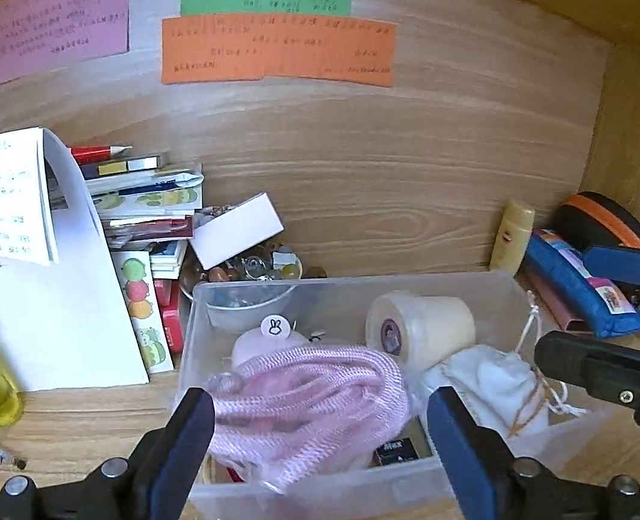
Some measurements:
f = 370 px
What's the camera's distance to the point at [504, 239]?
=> 40.8 cm
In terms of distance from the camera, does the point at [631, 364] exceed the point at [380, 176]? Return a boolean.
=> false
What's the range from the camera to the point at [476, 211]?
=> 41.8 cm
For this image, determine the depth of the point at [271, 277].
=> 30.7 cm
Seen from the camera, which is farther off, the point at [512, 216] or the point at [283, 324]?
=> the point at [512, 216]
